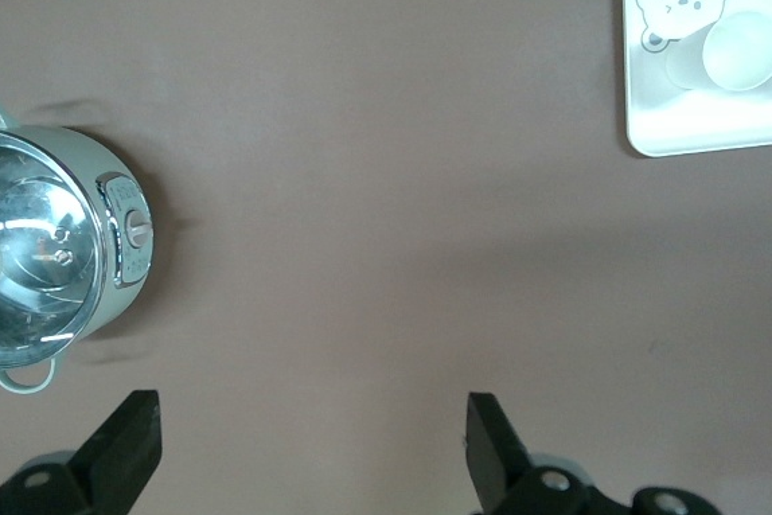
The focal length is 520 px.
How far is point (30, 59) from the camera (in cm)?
60.8
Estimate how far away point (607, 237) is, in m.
0.620
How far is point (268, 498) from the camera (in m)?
0.683
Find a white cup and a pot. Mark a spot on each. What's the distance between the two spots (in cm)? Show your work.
White cup: at (725, 55), depth: about 53.0 cm
Pot: at (32, 227), depth: about 55.4 cm
Difference in the image plane: about 74.6 cm
Depth difference = 55.4 - 53.0 = 2.4 cm
Distance = sqrt(difference in the image plane^2 + depth difference^2) = sqrt(74.6^2 + 2.4^2) = 74.6 cm
